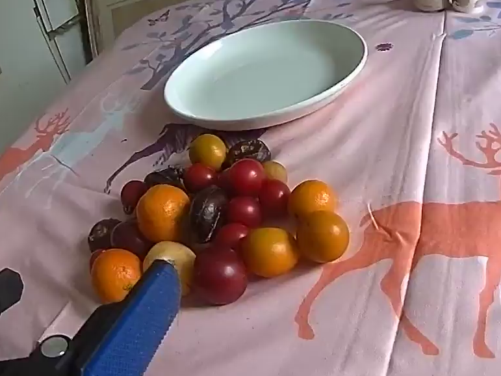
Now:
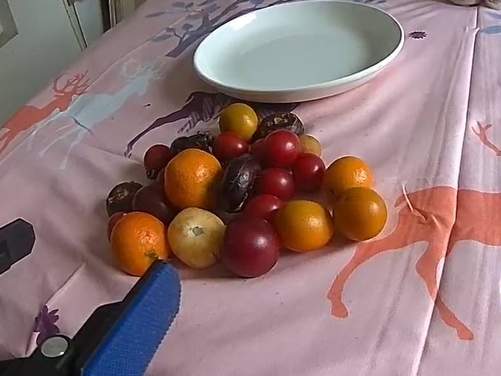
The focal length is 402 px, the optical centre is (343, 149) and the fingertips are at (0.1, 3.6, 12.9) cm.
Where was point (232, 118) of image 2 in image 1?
[200, 150]
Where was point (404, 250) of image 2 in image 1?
[369, 269]
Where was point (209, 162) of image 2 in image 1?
[177, 197]
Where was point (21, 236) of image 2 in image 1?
[9, 284]
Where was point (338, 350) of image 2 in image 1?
[307, 370]
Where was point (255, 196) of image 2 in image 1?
[224, 225]
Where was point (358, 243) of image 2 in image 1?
[324, 265]
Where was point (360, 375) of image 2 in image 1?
out of view
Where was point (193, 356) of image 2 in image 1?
out of view
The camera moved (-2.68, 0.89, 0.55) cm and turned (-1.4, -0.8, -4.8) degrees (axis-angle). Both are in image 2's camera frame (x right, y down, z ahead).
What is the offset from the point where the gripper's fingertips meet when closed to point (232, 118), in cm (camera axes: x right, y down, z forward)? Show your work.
Match in image 1: (200, 150)
Lens distortion: too large to triangulate
Estimated depth ≈ 36.2 cm
Right of the camera ≈ -10.3 cm
Down from the camera ≈ -2.9 cm
From the fingertips = (right, down, depth) - fingertips = (-10.3, -2.9, 36.2) - (0.1, 3.6, 12.9) = (-10.4, -6.5, 23.3) cm
Would the fingertips close on that exact spot? no
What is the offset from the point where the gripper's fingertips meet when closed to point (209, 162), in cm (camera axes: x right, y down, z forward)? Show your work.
Match in image 1: (177, 197)
Lens distortion: too large to triangulate
Estimated depth ≈ 28.5 cm
Right of the camera ≈ -9.9 cm
Down from the camera ≈ 1.0 cm
From the fingertips = (right, down, depth) - fingertips = (-9.9, 1.0, 28.5) - (0.1, 3.6, 12.9) = (-10.0, -2.6, 15.6) cm
Would the fingertips close on that exact spot? no
